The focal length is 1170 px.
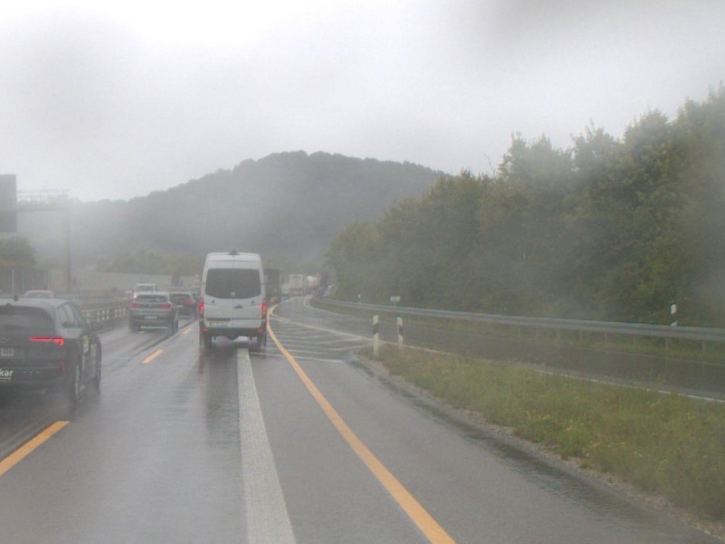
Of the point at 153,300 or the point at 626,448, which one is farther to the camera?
the point at 153,300

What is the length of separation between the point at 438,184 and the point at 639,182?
24133mm

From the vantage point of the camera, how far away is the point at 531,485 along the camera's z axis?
9688mm

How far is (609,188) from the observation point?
4727cm

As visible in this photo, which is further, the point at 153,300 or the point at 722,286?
the point at 153,300

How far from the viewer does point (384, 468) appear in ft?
34.7

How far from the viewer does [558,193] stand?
49.5m

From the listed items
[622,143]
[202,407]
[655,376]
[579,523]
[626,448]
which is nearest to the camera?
[579,523]

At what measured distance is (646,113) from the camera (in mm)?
48209

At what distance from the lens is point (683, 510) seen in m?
8.94

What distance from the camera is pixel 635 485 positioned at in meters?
10.3

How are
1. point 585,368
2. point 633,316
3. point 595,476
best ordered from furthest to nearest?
point 633,316, point 585,368, point 595,476

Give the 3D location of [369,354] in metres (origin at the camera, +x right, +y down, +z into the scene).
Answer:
(0.18, 2.04, 30.37)

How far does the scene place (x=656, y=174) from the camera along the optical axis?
4627 centimetres

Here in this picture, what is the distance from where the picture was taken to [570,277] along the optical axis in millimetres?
52776

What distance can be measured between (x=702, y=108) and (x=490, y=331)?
14.3m

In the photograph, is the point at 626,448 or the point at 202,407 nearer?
the point at 626,448

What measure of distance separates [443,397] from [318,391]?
1.98 m

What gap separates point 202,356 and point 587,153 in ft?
78.5

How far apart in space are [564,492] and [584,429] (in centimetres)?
336

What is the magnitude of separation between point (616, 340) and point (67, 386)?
3173 centimetres

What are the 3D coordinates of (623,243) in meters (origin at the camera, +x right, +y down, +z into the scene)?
(9.49, -0.99, 44.17)

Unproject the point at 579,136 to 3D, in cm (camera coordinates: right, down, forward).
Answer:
(925, -552, 5158)
